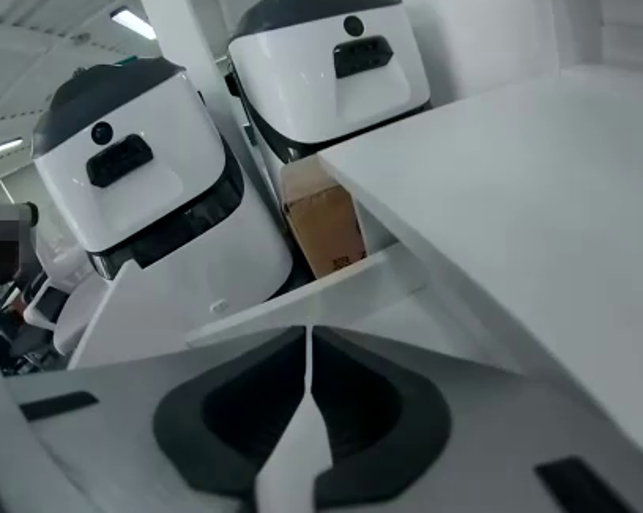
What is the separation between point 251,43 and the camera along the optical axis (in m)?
0.416

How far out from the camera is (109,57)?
2.025 metres

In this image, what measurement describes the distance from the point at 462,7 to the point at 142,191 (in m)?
1.016

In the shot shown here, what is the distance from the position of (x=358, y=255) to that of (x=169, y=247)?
496 millimetres

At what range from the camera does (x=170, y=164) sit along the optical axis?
0.498 metres

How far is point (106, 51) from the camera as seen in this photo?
71.84 inches

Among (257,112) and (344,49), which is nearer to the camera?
(344,49)

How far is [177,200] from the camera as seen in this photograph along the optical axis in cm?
53.7

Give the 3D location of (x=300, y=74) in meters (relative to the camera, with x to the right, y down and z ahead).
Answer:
(-0.045, -0.411, 0.443)

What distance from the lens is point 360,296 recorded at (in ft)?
0.871

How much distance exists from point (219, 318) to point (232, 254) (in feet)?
0.756

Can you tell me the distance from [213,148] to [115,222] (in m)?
0.326

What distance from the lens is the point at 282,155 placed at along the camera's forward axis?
0.605 metres

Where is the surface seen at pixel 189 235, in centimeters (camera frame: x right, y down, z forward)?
(-35.4, -4.8, 59.2)

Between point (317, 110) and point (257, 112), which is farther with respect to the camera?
point (257, 112)

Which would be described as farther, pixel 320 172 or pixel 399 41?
pixel 399 41

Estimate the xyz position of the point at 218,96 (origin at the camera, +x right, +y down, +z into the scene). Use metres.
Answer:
(-0.524, -0.791, 0.965)

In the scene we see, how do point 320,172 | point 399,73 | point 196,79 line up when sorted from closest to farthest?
1. point 320,172
2. point 399,73
3. point 196,79

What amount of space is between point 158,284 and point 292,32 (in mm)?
739

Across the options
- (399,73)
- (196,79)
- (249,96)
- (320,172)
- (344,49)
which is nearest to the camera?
(320,172)

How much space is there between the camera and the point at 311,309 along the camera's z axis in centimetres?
25.9

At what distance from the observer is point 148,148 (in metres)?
0.453

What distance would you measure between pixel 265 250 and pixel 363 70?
59.9cm
